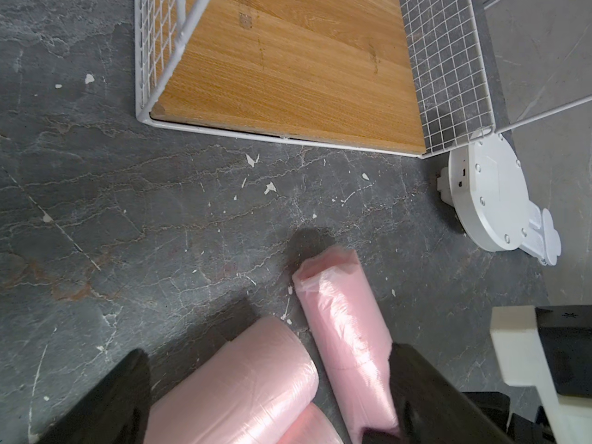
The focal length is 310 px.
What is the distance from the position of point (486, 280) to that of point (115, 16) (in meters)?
0.462

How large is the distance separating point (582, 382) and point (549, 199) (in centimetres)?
52.3

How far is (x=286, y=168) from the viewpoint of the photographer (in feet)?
0.810

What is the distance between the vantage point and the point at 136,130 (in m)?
0.180

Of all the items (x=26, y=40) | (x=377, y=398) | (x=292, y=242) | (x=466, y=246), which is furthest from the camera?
(x=466, y=246)

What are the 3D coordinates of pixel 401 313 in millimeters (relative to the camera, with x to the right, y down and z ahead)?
(97, 78, 308)

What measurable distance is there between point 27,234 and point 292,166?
174 mm

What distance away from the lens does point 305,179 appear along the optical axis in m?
0.257

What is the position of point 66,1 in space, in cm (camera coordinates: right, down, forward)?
(-13.6, -12.2, 16.2)

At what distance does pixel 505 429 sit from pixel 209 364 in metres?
0.166

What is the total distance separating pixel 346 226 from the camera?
27.9 centimetres

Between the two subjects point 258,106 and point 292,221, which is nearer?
point 258,106

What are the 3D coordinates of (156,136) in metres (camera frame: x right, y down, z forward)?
(-0.089, -0.051, 0.187)

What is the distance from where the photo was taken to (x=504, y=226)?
344 mm

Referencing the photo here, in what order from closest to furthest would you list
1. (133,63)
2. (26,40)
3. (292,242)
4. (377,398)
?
(26,40) → (133,63) → (377,398) → (292,242)

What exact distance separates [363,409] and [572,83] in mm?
612

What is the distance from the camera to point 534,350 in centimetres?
16.0

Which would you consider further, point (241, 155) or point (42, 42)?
point (241, 155)

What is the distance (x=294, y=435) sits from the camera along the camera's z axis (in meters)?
0.184

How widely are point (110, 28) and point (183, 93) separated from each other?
0.057 m

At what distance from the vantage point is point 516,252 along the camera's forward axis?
0.481 metres

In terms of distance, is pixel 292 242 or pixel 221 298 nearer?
pixel 221 298

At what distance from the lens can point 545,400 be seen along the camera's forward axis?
0.542 feet
